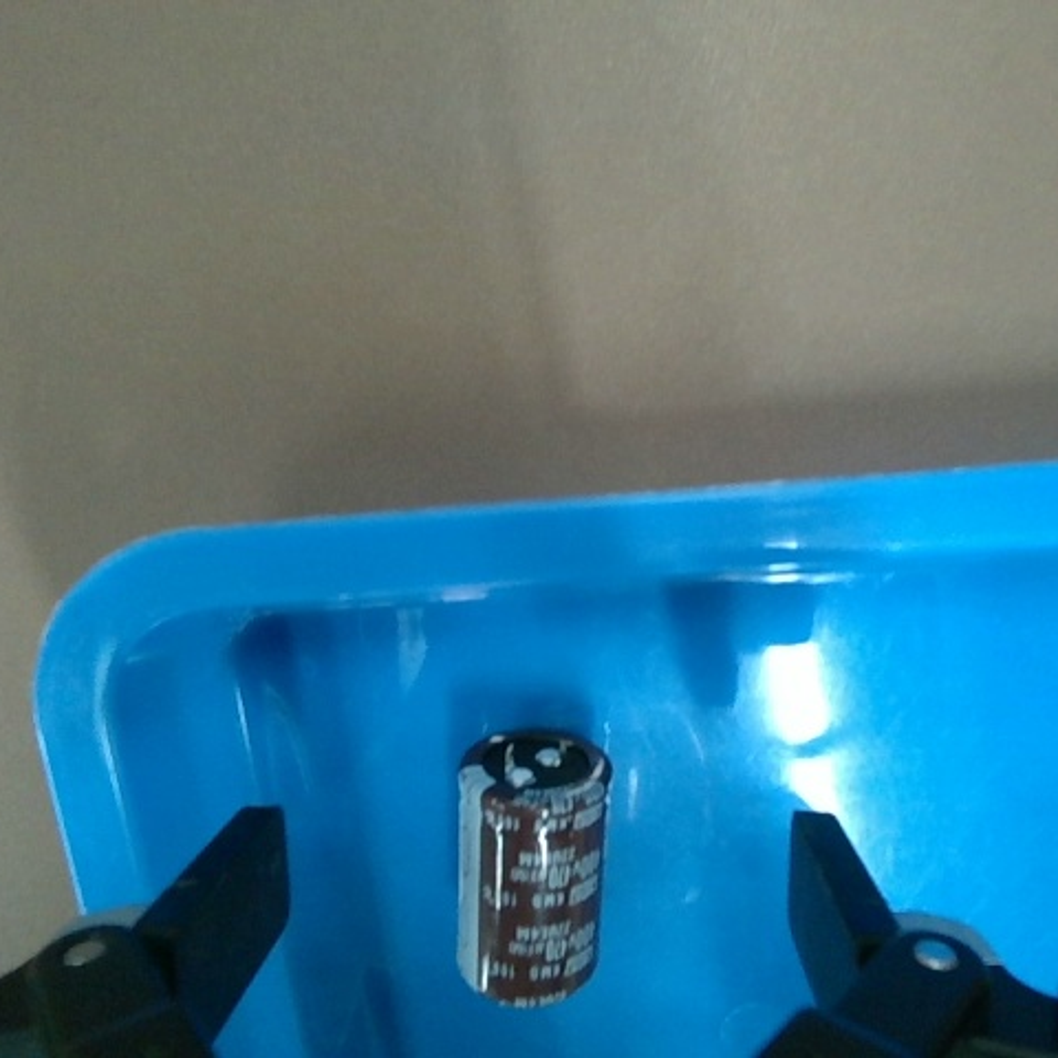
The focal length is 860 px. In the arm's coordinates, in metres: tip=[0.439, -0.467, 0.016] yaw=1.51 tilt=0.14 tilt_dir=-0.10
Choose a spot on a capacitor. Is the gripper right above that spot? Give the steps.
Capacitor: pixel (534, 900)
Spot straight below the gripper: (537, 861)
Error right in the picture ≈ -0.001 m
Error up in the picture ≈ -0.004 m
Picture right, in the arm's axes = (cos(yaw), sin(yaw)) = (cos(1.51), sin(1.51)) = (0.061, 0.998)
Picture up, in the arm's axes = (-sin(yaw), cos(yaw)) = (-0.998, 0.061)
Move = error right × picture right + error up × picture up = -0.001 × (0.061, 0.998) + (-0.004) × (-0.998, 0.061) = (0.004, -0.001) m
New position = tip + move = (0.439, -0.467) + (0.004, -0.001) = (0.443, -0.468) m
Length of the move = √(0.004² + (-0.001)²) = 0.004 m
Lined up (within 0.02 m)? 0.004 < 0.02, so yes
